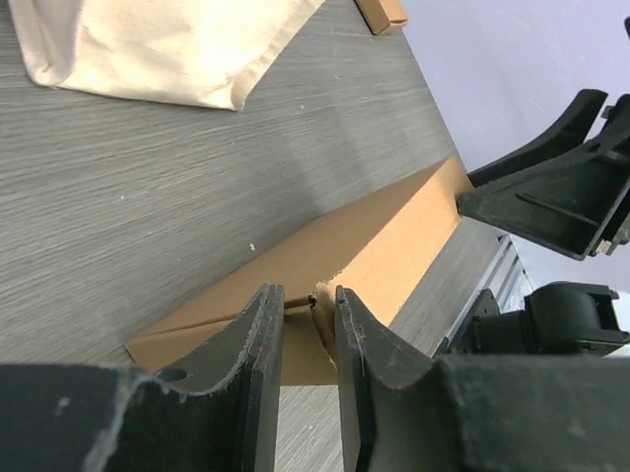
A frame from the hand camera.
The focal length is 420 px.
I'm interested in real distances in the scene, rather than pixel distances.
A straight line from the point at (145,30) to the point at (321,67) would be 26.2 centimeters long.
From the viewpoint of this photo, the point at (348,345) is 9.2 centimeters away.
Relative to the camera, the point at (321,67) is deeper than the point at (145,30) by 23.1 centimeters.
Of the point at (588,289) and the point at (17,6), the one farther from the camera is the point at (588,289).
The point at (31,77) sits 22.8 centimeters from the camera.
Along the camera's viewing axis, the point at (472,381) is 3.3 centimeters out.
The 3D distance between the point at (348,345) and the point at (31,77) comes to 23.7 centimeters.
